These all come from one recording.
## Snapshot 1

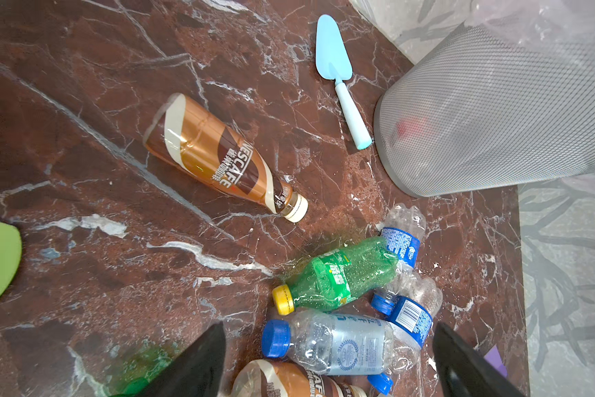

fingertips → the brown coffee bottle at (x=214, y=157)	0.178m
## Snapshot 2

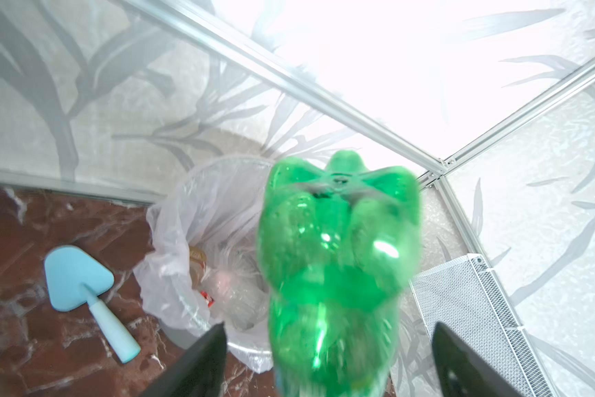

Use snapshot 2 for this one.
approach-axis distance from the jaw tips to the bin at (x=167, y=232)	0.148m
